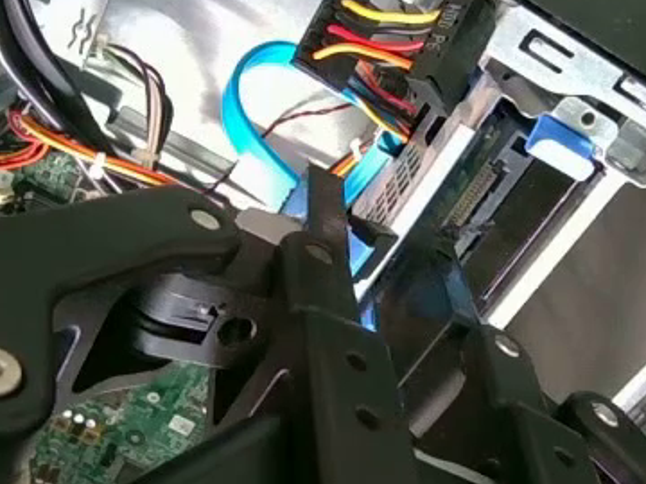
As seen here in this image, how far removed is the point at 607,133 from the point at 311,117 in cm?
18.4

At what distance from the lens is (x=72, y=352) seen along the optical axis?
3.73 inches

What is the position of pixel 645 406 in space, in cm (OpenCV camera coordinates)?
(9.1, 4.6, 19.9)

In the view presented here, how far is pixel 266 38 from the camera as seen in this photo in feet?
1.073

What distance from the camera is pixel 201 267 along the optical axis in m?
0.108

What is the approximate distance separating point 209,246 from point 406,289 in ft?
0.247

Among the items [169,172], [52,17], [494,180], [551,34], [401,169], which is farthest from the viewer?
[169,172]

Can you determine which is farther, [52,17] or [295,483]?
[52,17]

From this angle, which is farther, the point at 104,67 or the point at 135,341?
the point at 104,67

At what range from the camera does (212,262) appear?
0.109m

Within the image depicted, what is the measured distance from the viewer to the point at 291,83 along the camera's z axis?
336 millimetres

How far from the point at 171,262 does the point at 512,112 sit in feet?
0.401

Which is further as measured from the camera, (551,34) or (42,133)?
(42,133)

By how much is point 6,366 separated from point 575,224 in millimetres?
161

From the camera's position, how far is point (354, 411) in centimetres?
8.4

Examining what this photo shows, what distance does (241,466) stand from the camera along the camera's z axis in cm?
7.7

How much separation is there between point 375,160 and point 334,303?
0.161 metres

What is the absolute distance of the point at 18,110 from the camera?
0.311 m

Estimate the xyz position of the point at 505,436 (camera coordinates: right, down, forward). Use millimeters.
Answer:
(26, 28, 101)

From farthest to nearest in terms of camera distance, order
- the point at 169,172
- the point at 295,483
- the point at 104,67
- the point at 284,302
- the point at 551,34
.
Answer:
the point at 169,172 → the point at 104,67 → the point at 551,34 → the point at 284,302 → the point at 295,483

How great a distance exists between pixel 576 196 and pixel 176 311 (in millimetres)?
125

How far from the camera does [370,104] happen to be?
221 mm

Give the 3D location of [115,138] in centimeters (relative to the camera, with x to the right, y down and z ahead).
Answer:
(-10.0, -4.9, 34.3)
